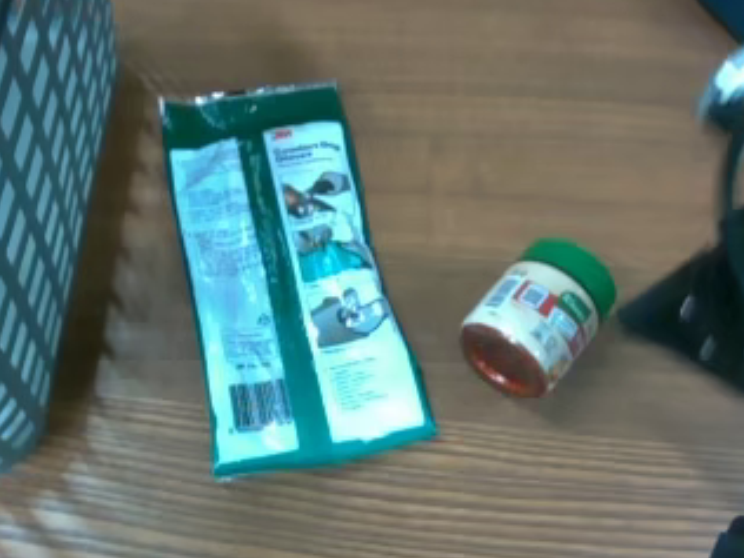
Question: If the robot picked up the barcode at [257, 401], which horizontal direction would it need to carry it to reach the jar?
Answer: Right.

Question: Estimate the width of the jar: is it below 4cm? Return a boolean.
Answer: False

